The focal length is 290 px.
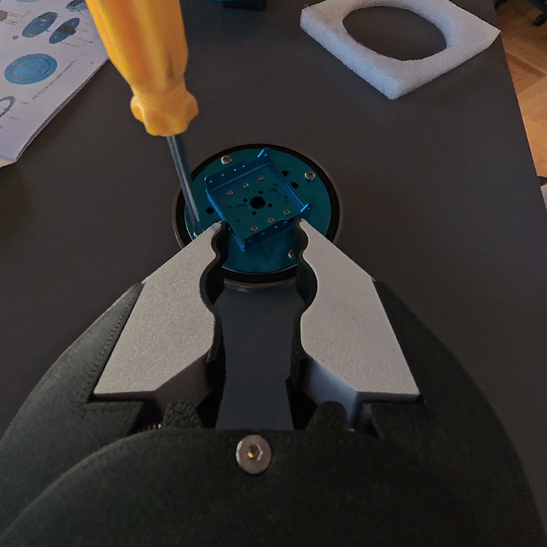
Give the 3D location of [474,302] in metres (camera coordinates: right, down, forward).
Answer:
(0.109, 0.014, 0.167)

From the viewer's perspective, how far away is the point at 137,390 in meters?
0.07

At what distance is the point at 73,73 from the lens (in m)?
0.22

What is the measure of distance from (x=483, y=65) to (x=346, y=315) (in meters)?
0.28

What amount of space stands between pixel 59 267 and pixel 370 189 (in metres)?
0.19

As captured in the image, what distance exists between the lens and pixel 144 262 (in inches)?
6.56

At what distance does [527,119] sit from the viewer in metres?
1.79

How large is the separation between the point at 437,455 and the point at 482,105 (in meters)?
0.26

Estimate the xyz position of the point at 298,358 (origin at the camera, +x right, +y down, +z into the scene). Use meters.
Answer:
(0.006, 0.021, 0.077)

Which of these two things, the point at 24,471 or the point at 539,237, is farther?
the point at 539,237

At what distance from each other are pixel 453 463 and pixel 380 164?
0.597 feet

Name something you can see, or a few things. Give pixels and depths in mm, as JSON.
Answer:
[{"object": "orange screwdriver", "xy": [125, 13], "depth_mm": 49}, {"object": "dark bench", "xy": [424, 221], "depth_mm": 183}]

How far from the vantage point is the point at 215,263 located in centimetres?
10.3

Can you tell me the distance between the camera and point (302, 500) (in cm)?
4.8

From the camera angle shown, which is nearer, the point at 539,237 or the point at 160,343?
the point at 160,343

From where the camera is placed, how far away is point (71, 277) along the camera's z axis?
0.16 meters

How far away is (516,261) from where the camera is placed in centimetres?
17.6

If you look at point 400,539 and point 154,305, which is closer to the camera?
point 400,539
